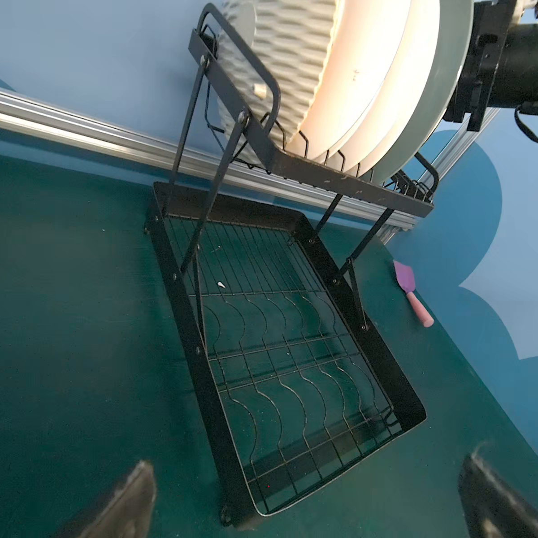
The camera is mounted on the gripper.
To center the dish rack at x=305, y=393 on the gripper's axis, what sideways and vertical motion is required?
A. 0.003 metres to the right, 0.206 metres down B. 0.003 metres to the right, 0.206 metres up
A.

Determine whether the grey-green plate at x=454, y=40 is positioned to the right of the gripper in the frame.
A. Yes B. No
A.

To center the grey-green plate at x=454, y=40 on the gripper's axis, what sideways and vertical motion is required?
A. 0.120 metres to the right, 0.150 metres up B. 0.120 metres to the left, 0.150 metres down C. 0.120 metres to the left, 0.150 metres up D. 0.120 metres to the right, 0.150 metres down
A.

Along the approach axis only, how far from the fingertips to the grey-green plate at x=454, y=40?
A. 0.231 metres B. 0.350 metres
A.

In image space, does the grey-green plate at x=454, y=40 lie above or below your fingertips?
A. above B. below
A.

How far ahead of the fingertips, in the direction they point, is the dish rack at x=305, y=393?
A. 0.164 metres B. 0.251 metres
B.

